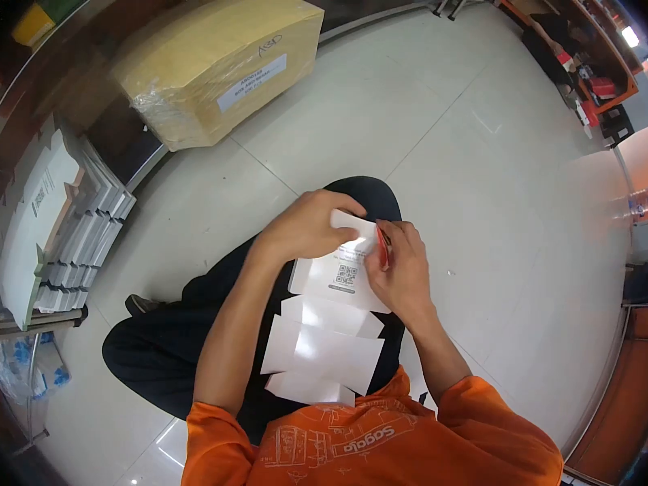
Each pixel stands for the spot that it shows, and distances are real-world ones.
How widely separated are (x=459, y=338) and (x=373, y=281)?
45.8 centimetres

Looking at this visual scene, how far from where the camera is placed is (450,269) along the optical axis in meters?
0.59

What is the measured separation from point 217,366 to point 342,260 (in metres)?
0.22

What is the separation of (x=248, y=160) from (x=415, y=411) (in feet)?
2.08

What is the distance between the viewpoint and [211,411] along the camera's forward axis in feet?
0.72

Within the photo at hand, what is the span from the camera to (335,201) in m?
0.30

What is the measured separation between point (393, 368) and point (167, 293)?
488 mm

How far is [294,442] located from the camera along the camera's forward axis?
0.25 meters

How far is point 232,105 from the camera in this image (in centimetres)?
37.1

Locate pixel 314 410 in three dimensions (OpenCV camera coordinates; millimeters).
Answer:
(-14, 259, 320)

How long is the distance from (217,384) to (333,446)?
0.19m

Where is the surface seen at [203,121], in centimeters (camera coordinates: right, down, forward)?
(-20.1, -20.4, 34.5)

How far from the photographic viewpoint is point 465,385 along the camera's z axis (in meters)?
0.28

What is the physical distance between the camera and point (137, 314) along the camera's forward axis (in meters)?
0.38

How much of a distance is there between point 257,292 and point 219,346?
79 mm

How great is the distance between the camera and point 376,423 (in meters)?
0.28

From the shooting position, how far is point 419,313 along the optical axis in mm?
287

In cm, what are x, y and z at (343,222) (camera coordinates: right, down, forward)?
(2.7, -2.9, 35.3)
